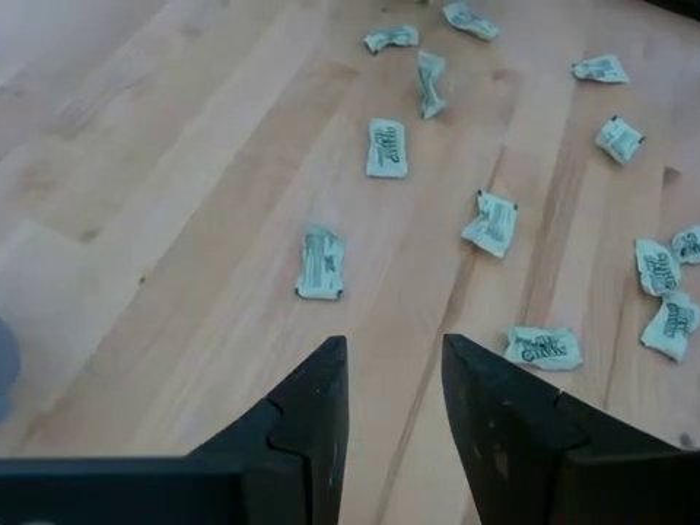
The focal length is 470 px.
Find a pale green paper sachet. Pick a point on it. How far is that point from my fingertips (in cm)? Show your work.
Where the fingertips would meet: pixel (391, 349), depth ≈ 11.0 cm
Pale green paper sachet: pixel (320, 283), depth ≈ 31.4 cm
Ahead = object depth - fingertip depth = 31.4 - 11.0 = 20.4 cm
Right of the fingertips ≈ -2.8 cm
Down from the fingertips ≈ -0.8 cm
Total distance = √(ahead² + right² + down²) = √(20.4² + (-2.8)² + (-0.8)²) = 20.6 cm
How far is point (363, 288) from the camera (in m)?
0.319
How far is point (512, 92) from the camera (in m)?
0.431
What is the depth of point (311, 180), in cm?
35.6
